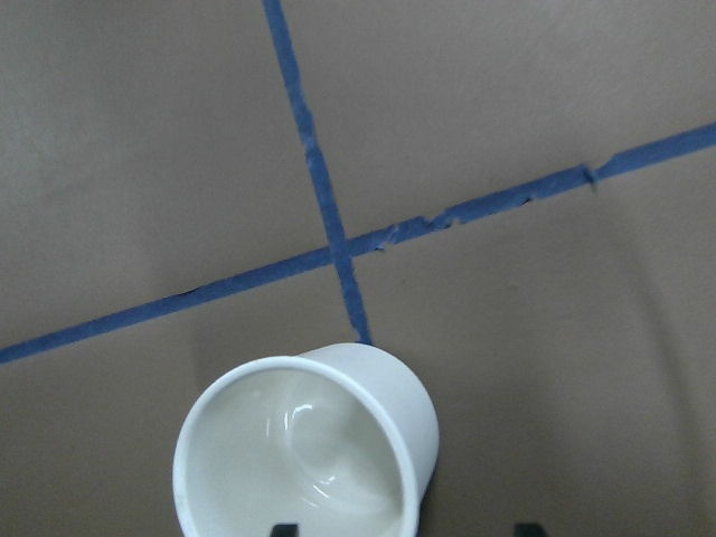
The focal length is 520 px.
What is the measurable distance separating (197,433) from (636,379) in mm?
191

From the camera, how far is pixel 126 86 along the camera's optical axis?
12.16 inches

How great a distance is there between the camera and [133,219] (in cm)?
30.5

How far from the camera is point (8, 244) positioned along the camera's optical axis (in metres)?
0.33

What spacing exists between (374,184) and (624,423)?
163mm

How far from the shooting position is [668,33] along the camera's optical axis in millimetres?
233

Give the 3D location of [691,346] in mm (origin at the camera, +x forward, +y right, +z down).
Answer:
(227, 146, 35)

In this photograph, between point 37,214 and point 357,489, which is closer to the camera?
point 357,489

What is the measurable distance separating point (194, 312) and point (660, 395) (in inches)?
9.37

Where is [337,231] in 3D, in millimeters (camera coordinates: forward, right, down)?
(271, -12, -19)

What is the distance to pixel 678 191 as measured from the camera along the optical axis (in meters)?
0.23

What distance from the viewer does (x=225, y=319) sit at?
0.29m

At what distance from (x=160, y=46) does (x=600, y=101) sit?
0.797ft

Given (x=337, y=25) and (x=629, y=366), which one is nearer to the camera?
(x=629, y=366)

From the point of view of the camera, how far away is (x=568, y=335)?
0.789 ft

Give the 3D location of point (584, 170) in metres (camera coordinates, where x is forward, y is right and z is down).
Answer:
(0.240, 0.105, -0.045)

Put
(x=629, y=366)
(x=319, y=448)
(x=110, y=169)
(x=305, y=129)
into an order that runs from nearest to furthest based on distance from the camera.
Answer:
(x=629, y=366) < (x=319, y=448) < (x=305, y=129) < (x=110, y=169)

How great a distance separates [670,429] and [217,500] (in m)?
0.20

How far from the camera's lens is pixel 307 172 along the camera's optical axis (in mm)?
277

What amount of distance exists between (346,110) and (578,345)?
6.46 inches

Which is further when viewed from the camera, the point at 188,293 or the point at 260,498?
the point at 188,293

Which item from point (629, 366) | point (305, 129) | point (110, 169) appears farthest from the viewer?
point (110, 169)

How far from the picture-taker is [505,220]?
249mm
